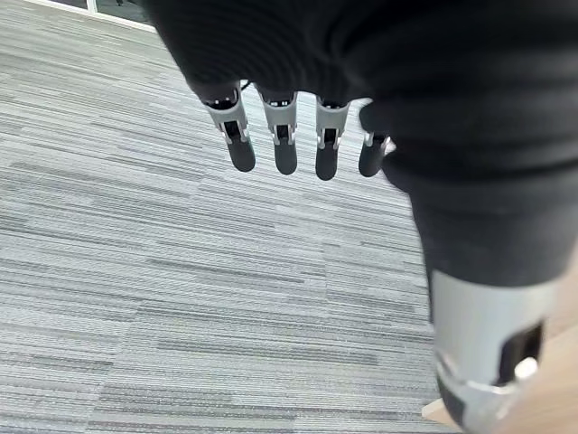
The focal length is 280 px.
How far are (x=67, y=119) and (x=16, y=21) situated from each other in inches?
37.23

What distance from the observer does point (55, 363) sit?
477 mm

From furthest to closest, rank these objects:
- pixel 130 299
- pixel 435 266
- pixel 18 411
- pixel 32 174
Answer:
pixel 32 174 > pixel 130 299 > pixel 18 411 > pixel 435 266

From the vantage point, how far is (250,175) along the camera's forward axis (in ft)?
3.151

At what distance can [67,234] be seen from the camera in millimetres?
648

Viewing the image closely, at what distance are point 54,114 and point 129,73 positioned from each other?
433 millimetres

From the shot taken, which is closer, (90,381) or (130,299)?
(90,381)

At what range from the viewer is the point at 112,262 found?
0.628 meters

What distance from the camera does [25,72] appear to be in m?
1.026

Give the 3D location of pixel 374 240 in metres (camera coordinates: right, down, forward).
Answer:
(0.255, 0.024, 0.906)

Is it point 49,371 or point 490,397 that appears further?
point 49,371

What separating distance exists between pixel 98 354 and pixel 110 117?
822mm

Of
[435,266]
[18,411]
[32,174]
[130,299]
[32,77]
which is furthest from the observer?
[32,77]

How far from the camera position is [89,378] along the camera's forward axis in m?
0.476

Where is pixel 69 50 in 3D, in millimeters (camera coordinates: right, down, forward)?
(-983, -798, 1218)

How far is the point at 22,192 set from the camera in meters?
0.693

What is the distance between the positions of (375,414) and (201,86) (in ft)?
2.117

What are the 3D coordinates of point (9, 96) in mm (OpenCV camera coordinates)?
(-940, -452, 914)

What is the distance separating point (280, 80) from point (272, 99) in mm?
60

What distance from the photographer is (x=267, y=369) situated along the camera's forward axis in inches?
22.08

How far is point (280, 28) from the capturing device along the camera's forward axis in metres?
0.065

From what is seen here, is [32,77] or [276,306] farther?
[32,77]

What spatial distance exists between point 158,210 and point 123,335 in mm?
344
